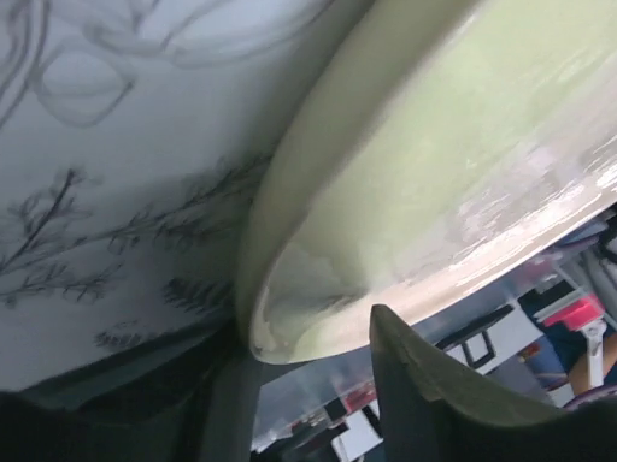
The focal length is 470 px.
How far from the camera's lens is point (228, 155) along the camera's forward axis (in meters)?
0.07

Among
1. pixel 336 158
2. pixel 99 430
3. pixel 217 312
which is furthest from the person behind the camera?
pixel 217 312

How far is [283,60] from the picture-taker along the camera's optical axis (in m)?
0.06

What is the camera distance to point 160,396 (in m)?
0.07

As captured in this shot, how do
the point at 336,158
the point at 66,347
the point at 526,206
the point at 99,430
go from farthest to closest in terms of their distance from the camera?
1. the point at 526,206
2. the point at 66,347
3. the point at 336,158
4. the point at 99,430

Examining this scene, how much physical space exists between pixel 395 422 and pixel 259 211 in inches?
1.91

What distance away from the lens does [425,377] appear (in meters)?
0.08

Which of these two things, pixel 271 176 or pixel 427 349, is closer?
pixel 271 176

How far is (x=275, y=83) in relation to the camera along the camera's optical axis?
62mm

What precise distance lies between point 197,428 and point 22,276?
3.4cm

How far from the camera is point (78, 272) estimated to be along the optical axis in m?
0.07

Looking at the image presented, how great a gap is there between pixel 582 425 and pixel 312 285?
0.264ft

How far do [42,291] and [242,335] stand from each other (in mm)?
45

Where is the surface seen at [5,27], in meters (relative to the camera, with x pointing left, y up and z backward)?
(0.025, 0.017, -0.040)

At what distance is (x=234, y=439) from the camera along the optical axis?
9.7 centimetres

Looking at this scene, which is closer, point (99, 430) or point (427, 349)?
point (99, 430)

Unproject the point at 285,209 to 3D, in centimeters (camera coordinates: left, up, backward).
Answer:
(0.4, 0.3, -7.3)

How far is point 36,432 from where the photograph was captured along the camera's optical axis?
36 millimetres

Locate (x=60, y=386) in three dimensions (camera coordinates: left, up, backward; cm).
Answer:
(5.9, -3.7, -11.1)

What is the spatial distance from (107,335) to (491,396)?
0.08 m

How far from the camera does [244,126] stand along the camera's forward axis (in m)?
0.07
